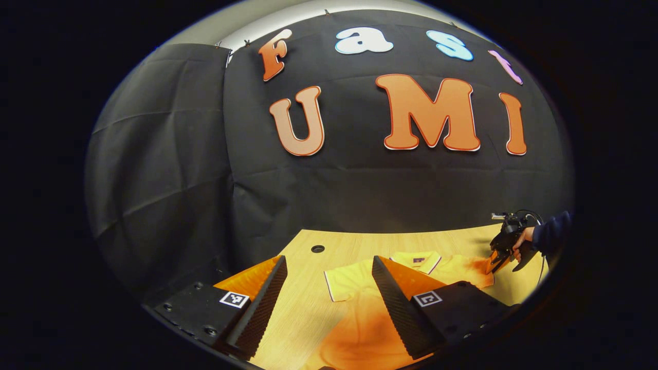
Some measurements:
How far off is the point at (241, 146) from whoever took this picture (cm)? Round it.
70 cm
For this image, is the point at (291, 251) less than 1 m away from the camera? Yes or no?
Yes
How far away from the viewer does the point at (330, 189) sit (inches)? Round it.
27 in
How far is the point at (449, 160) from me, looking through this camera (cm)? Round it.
46 cm
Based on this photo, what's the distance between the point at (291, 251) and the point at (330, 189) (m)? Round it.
0.34 m
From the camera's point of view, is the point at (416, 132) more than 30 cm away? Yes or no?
Yes
